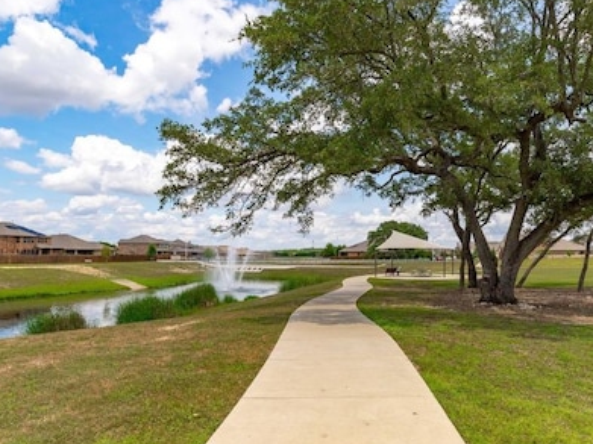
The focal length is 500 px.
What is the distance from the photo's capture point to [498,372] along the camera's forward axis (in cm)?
665

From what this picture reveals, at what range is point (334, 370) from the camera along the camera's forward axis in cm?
658

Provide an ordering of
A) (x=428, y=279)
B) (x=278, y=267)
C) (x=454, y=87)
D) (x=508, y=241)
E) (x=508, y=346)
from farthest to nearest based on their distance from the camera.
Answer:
(x=278, y=267) > (x=428, y=279) > (x=508, y=241) > (x=454, y=87) > (x=508, y=346)

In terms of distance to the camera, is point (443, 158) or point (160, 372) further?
point (443, 158)

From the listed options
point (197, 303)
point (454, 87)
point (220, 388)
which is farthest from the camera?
point (197, 303)

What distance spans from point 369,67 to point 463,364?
9765mm

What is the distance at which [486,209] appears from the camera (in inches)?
782

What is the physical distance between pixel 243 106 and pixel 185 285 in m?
26.5

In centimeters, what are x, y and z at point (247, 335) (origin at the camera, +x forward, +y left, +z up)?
(964, 92, -223)

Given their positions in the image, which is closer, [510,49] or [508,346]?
[508,346]

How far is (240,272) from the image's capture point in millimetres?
46028

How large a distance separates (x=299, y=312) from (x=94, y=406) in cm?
797

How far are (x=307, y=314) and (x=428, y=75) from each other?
662cm

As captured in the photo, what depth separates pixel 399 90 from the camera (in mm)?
11563

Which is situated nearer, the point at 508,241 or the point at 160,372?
the point at 160,372

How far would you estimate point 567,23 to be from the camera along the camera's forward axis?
13.0m

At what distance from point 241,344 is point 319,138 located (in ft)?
20.4

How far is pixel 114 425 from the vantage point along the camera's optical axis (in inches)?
194

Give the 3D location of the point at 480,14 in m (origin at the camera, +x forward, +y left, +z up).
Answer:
(14.25, -5.31, 5.96)

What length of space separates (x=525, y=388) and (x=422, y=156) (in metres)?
10.3

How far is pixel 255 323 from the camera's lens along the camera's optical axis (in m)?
11.4

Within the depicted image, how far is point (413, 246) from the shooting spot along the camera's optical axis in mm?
29002

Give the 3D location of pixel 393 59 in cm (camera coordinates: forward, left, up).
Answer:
(1324, -260, 427)
